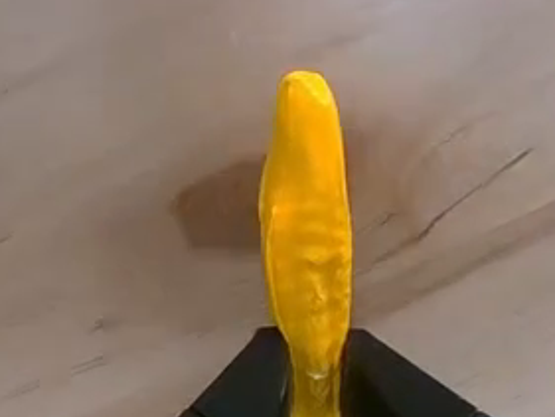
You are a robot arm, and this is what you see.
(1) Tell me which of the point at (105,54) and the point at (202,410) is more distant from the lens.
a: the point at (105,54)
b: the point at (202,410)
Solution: a
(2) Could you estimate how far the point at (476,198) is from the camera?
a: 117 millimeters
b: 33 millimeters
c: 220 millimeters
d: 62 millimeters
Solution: a
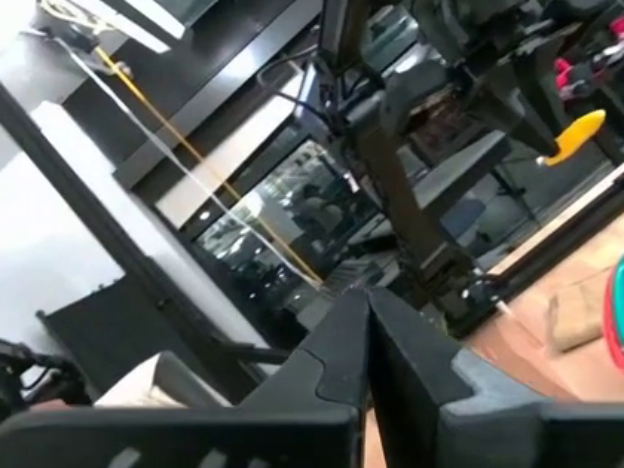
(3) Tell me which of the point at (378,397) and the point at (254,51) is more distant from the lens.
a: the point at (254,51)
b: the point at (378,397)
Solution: a
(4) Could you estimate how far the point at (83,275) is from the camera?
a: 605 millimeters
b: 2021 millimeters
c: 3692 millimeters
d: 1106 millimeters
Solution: c
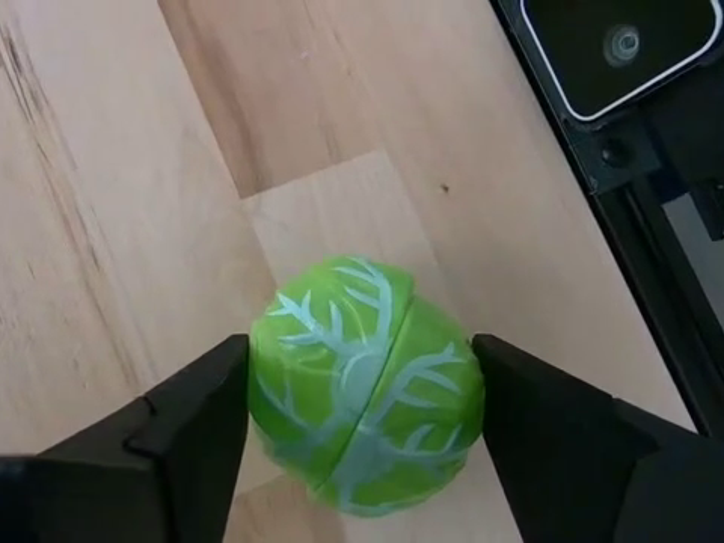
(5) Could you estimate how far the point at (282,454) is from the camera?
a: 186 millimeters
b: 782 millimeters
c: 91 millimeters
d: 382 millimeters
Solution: c
